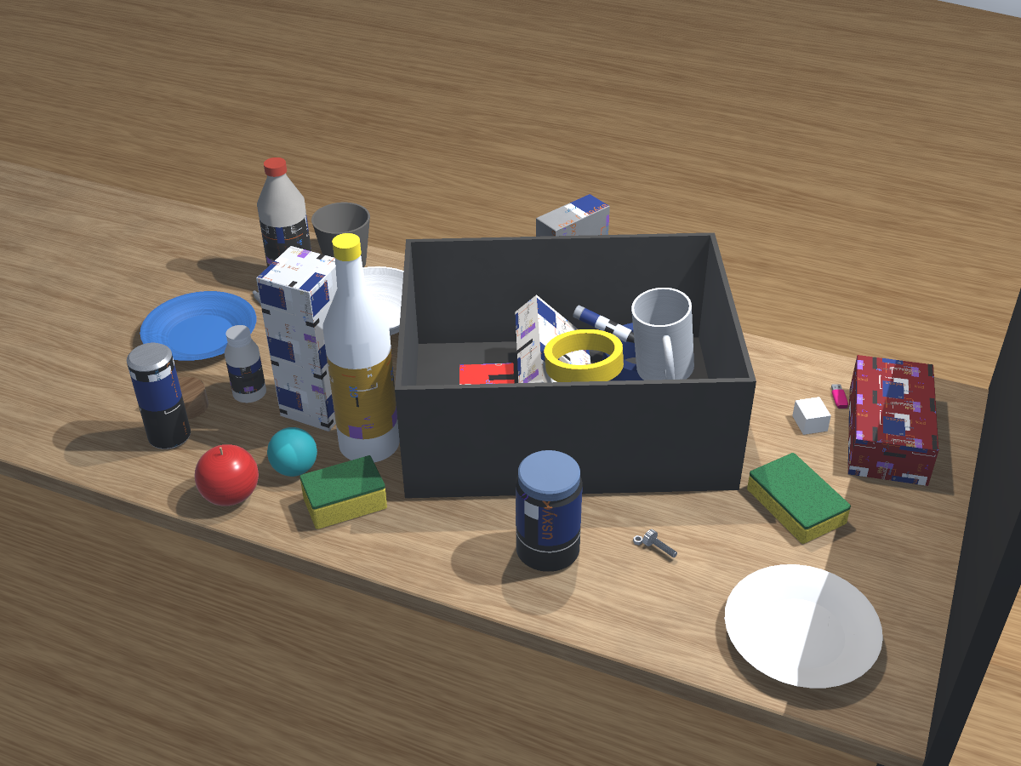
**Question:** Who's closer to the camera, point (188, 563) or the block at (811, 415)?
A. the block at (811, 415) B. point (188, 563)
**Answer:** A. the block at (811, 415)

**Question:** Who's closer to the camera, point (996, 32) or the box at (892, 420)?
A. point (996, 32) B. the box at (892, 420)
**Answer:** B. the box at (892, 420)

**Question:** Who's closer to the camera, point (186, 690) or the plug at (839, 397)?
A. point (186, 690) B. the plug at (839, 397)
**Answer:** B. the plug at (839, 397)

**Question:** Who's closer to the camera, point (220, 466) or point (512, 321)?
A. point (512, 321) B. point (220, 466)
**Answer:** B. point (220, 466)

